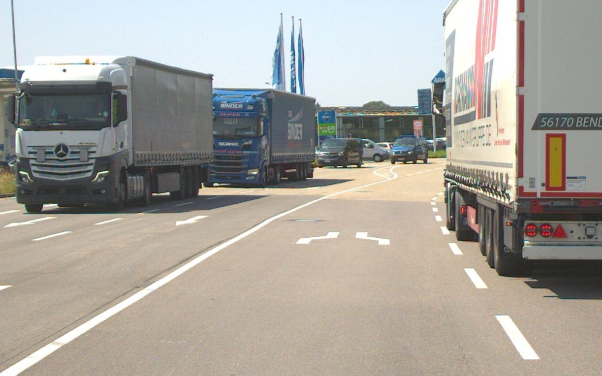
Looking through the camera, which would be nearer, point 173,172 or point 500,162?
point 500,162

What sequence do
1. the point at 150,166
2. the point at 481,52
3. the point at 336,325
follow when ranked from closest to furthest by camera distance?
the point at 336,325, the point at 481,52, the point at 150,166

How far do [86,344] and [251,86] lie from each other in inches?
2272

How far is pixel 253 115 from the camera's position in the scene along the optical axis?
67710 millimetres

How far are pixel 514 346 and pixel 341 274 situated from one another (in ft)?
24.5

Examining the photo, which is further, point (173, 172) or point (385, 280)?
point (173, 172)

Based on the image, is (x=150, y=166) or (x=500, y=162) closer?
(x=500, y=162)

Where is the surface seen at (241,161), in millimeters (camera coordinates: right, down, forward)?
(-2377, -1052, 67730)

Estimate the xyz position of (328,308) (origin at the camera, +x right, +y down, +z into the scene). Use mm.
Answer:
(262, 1136, 16072)

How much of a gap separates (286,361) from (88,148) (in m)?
30.2

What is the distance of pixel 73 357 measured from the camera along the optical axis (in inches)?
480

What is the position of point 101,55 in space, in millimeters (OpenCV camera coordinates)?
(-5236, -3441, 44296)

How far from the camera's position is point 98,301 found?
1648 centimetres

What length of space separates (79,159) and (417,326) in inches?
1117

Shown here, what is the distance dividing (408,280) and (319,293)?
87.5 inches

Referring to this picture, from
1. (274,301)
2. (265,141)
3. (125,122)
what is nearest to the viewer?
(274,301)

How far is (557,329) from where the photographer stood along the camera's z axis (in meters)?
14.2

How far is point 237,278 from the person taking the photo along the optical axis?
19466 millimetres

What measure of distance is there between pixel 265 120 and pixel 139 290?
2036 inches

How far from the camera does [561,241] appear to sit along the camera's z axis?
53.9 feet

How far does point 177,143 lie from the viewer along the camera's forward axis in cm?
4793

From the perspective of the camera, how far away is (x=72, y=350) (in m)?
12.5

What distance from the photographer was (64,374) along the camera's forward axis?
11.3 meters
